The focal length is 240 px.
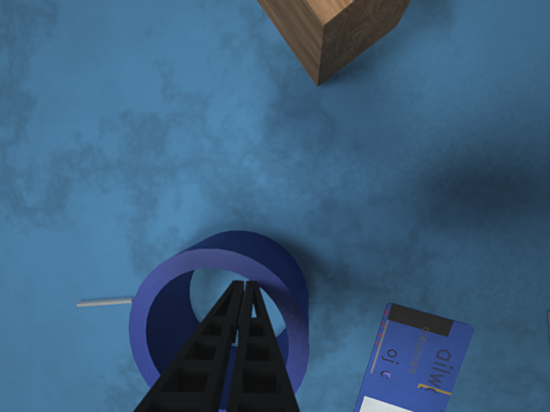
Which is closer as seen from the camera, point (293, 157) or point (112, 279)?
point (293, 157)

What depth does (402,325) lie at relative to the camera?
0.508 ft

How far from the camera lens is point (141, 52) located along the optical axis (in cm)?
16.2

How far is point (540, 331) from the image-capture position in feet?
0.476

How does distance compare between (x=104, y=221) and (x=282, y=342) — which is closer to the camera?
(x=282, y=342)

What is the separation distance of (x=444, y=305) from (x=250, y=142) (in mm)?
163

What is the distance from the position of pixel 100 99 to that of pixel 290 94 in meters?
0.135

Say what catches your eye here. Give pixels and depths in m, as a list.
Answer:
- card (413, 362): 0.156 m

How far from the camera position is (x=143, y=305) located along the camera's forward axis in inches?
4.92

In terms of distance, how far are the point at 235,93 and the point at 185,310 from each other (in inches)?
5.95

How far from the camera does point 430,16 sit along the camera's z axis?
5.43 inches

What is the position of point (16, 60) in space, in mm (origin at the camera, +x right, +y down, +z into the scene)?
(-190, -107, 175)

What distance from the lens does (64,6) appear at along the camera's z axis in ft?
0.547

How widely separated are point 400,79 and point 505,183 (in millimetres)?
87

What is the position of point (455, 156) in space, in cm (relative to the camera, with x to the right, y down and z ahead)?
(10.8, -3.0, 14.3)

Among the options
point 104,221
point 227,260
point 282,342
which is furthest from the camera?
point 104,221

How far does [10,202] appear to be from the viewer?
0.187 m

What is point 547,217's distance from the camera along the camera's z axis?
0.456 ft
